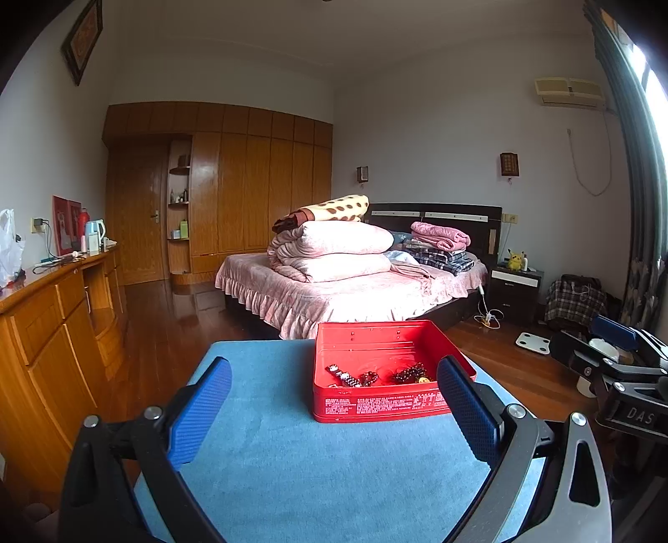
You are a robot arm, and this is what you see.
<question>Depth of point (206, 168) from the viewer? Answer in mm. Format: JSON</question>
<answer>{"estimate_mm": 2857}</answer>
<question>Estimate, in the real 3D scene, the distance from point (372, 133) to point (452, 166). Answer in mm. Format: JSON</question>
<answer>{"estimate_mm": 1413}</answer>
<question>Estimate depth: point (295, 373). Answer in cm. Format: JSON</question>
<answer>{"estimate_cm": 46.3}</answer>
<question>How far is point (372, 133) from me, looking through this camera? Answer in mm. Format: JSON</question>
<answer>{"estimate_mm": 3238}</answer>
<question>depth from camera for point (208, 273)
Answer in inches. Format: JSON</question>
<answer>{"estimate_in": 125.8}</answer>
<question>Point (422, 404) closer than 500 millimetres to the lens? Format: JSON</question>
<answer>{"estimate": true}</answer>
